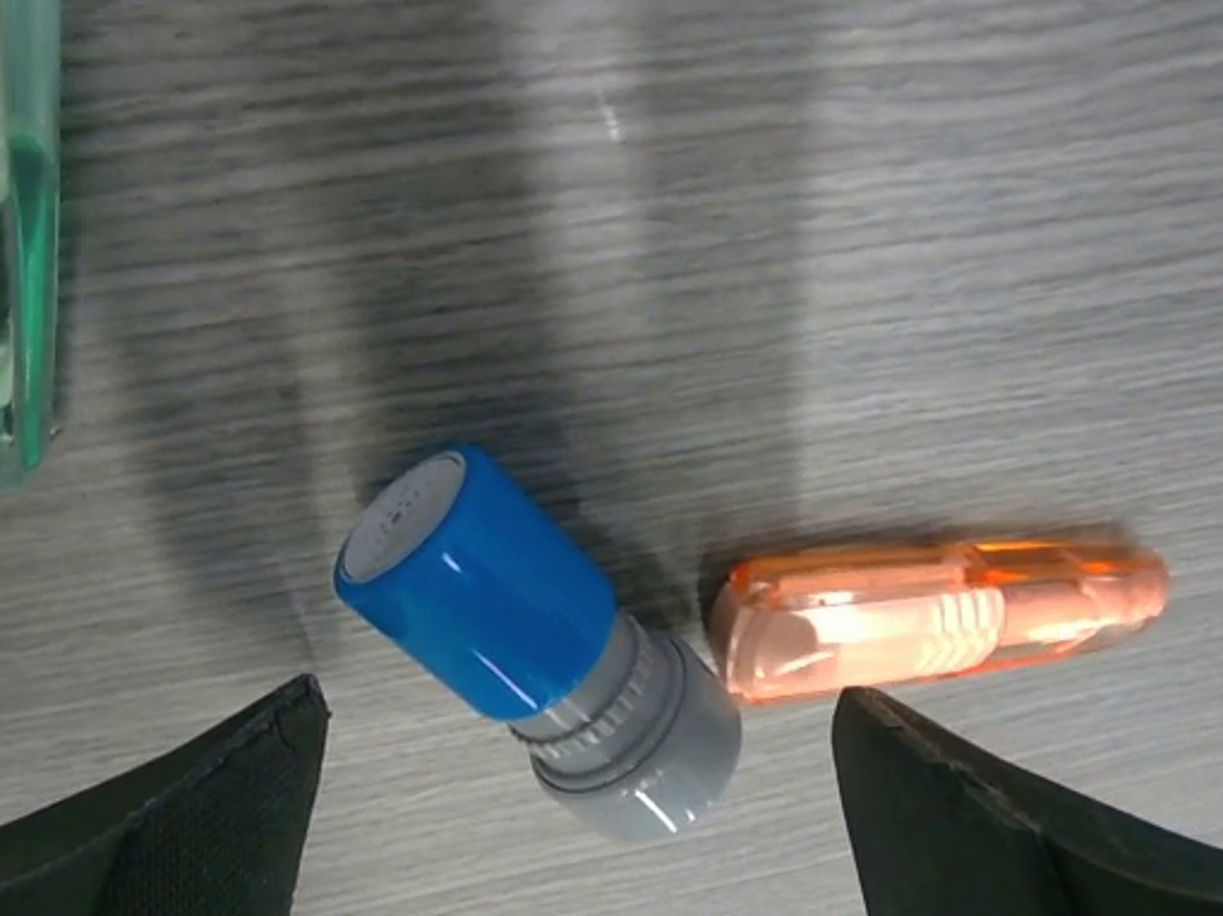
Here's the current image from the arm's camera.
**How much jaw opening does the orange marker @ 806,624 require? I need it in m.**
0.025 m

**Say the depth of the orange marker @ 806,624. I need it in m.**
0.154 m

